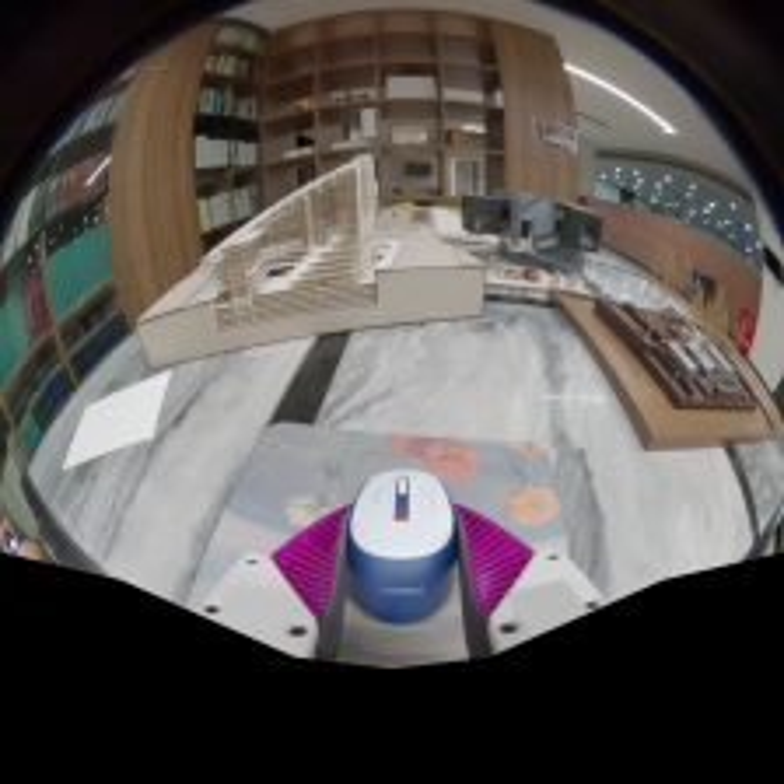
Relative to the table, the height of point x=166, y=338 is 1.8 inches.
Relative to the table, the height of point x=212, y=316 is 2.3 inches.
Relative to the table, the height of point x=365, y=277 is 3.1 inches.
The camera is 7.9 inches above the table.
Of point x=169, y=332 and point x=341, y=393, point x=341, y=393 is lower.
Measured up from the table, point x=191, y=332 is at 1.7 inches.
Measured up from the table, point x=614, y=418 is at 0.0 inches.
